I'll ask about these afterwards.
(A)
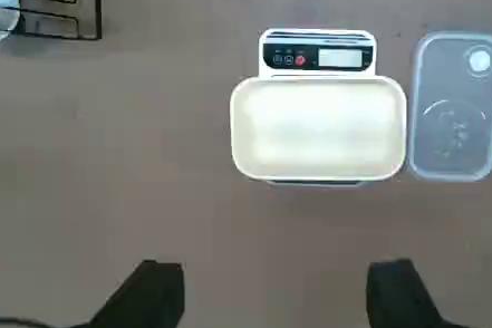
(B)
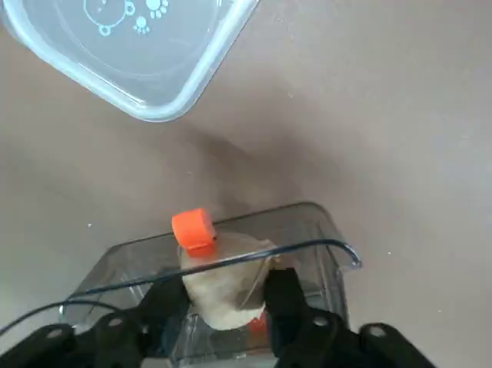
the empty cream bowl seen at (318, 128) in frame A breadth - 12.4 centimetres
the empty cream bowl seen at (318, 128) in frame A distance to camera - 54.3 centimetres
